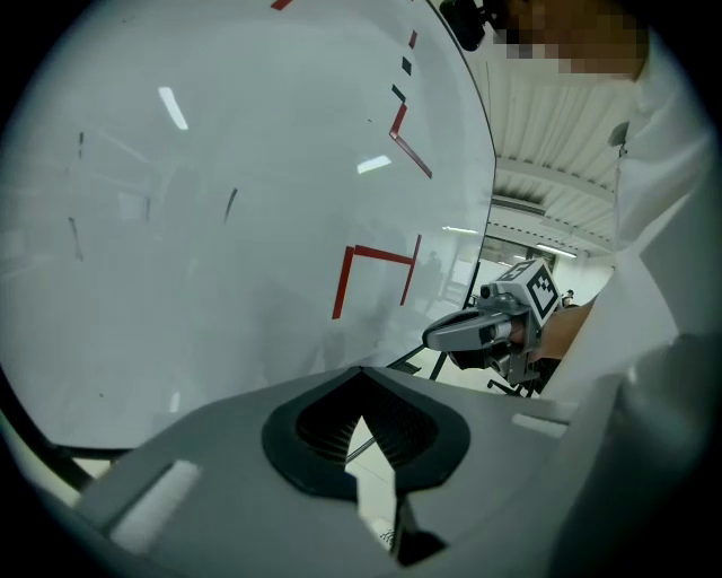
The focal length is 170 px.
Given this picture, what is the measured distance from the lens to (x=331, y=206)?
14.2cm

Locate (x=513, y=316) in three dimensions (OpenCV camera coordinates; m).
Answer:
(0.184, 0.035, 0.162)

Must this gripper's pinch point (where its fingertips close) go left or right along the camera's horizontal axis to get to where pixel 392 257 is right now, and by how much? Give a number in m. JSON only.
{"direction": "right", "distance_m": 0.035}

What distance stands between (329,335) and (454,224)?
36.9cm

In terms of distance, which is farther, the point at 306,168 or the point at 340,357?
the point at 340,357

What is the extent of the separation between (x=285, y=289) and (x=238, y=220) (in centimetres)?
6.5

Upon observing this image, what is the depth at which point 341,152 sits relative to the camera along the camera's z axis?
5.07 inches

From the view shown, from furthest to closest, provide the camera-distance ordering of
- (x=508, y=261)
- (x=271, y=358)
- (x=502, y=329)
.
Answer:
(x=508, y=261)
(x=502, y=329)
(x=271, y=358)

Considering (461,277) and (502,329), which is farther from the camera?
(461,277)

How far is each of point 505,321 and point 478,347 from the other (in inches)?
1.83

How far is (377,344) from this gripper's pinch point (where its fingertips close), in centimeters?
17.0

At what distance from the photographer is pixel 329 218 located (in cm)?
14.5

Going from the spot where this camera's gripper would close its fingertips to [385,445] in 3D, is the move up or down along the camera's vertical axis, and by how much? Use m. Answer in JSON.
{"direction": "down", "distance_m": 0.029}

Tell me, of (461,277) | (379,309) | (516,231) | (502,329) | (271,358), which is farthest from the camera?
(516,231)

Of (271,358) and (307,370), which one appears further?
(307,370)

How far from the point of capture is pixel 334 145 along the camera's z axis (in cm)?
12.2

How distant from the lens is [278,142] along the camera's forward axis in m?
0.093

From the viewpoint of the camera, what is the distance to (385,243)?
208mm

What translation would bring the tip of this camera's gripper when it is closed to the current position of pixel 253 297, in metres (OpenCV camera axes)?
(-0.091, -0.046, 0.009)

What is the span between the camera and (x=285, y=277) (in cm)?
13.3

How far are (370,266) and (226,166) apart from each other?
0.168m

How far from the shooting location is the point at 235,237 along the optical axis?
0.321ft

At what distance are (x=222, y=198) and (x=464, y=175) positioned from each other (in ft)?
1.569

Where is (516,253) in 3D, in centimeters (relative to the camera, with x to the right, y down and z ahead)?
(421.0, -92.6, 361.7)

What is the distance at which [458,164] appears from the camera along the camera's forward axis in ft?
0.978

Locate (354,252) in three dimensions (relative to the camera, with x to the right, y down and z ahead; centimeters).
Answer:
(-0.6, -3.8, 17.8)

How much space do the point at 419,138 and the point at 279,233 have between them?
0.774 ft
